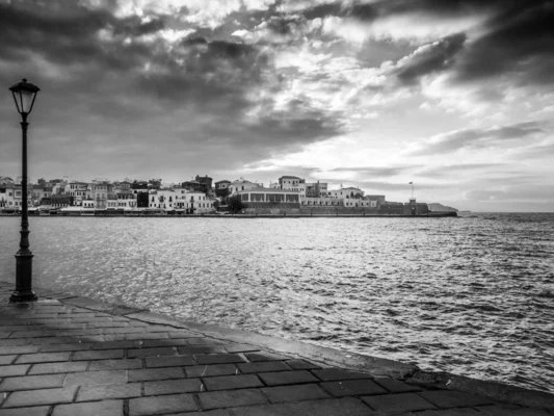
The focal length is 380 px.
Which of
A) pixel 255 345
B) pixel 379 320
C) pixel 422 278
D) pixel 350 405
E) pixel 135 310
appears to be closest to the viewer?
pixel 350 405

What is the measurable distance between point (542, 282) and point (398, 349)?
13.4 metres

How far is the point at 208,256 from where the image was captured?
24.9 meters

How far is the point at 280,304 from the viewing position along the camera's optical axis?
39.0 feet

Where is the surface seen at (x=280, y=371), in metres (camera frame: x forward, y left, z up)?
(4.02, -0.03, -1.73)

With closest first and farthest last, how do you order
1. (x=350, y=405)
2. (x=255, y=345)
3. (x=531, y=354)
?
1. (x=350, y=405)
2. (x=255, y=345)
3. (x=531, y=354)

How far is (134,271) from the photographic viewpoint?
1811 centimetres

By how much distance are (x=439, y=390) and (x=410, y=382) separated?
0.92ft

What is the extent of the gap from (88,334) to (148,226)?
228 feet

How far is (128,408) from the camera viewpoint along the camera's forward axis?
3.16m

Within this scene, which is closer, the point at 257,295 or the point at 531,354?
the point at 531,354

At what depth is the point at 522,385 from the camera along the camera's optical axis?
6571 mm

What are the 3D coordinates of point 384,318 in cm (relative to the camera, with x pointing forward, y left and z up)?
(1048, -293, -304)

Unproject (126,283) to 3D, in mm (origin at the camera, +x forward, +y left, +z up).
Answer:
(15165, 6043, -3030)

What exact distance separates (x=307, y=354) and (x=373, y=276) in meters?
14.2

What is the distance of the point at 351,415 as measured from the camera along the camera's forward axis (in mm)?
3126

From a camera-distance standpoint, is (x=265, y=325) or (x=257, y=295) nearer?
(x=265, y=325)

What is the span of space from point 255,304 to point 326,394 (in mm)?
8449

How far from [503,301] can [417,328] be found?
564 centimetres

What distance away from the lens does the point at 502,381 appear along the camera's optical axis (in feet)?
21.9

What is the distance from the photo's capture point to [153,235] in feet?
150

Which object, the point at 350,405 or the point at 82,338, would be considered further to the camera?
the point at 82,338

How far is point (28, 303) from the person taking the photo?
7254mm
